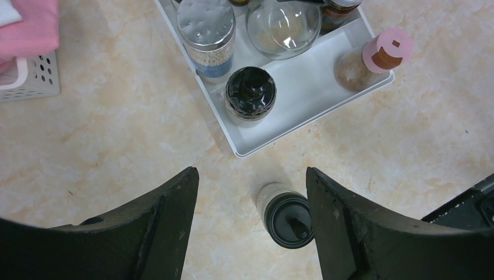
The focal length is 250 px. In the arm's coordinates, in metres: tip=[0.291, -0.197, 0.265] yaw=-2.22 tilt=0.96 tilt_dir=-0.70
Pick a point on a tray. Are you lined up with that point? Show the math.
Tray: at (311, 95)
Spot straight below the gripper: (239, 166)
Offset right in the picture ≈ 0.115 m
Offset up in the picture ≈ 0.113 m
Picture right, in the arm's axes = (cos(yaw), sin(yaw)) = (cos(-2.22), sin(-2.22)) = (-0.605, -0.797)
Picture up, in the arm's axes = (-sin(yaw), cos(yaw)) = (0.797, -0.605)
Move = offset right × picture right + offset up × picture up = 0.115 × (-0.605, -0.797) + 0.113 × (0.797, -0.605) = (0.020, -0.160) m
Goal = tip + move = (0.291, -0.197) + (0.020, -0.160) = (0.311, -0.357) m
Length of the move = √(0.020² + (-0.160)²) = 0.161 m
Lined up (within 0.02 m)? 0.161 ≥ 0.02, so no
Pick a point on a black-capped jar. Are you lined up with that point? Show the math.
Black-capped jar: at (251, 87)
Spot straight below the gripper: (239, 166)
Offset right in the picture ≈ 0.009 m
Offset up in the picture ≈ 0.087 m
Picture right, in the arm's axes = (cos(yaw), sin(yaw)) = (cos(-2.22), sin(-2.22)) = (-0.605, -0.797)
Picture up, in the arm's axes = (-sin(yaw), cos(yaw)) = (0.797, -0.605)
Move = offset right × picture right + offset up × picture up = 0.009 × (-0.605, -0.797) + 0.087 × (0.797, -0.605) = (0.064, -0.060) m
Goal = tip + move = (0.291, -0.197) + (0.064, -0.060) = (0.355, -0.257) m
Length of the move = √(0.064² + (-0.060)²) = 0.088 m
Lined up (within 0.02 m)? 0.088 ≥ 0.02, so no
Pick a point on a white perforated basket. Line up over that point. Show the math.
White perforated basket: at (30, 80)
Spot straight below the gripper: (239, 166)
Offset right in the picture ≈ -0.261 m
Offset up in the picture ≈ 0.106 m
Picture right, in the arm's axes = (cos(yaw), sin(yaw)) = (cos(-2.22), sin(-2.22)) = (-0.605, -0.797)
Picture up, in the arm's axes = (-sin(yaw), cos(yaw)) = (0.797, -0.605)
Move = offset right × picture right + offset up × picture up = -0.261 × (-0.605, -0.797) + 0.106 × (0.797, -0.605) = (0.242, 0.144) m
Goal = tip + move = (0.291, -0.197) + (0.242, 0.144) = (0.533, -0.053) m
Length of the move = √(0.242² + 0.144²) = 0.282 m
Lined up before the move (within 0.02 m)? 0.282 ≥ 0.02, so no
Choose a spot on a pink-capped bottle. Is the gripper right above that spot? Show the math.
Pink-capped bottle: at (364, 64)
Spot straight below the gripper: (239, 166)
Offset right in the picture ≈ 0.165 m
Offset up in the picture ≈ 0.137 m
Picture right, in the arm's axes = (cos(yaw), sin(yaw)) = (cos(-2.22), sin(-2.22)) = (-0.605, -0.797)
Picture up, in the arm's axes = (-sin(yaw), cos(yaw)) = (0.797, -0.605)
Move = offset right × picture right + offset up × picture up = 0.165 × (-0.605, -0.797) + 0.137 × (0.797, -0.605) = (0.009, -0.214) m
Goal = tip + move = (0.291, -0.197) + (0.009, -0.214) = (0.300, -0.411) m
Length of the move = √(0.009² + (-0.214)²) = 0.214 m
Lined up (within 0.02 m)? 0.214 ≥ 0.02, so no
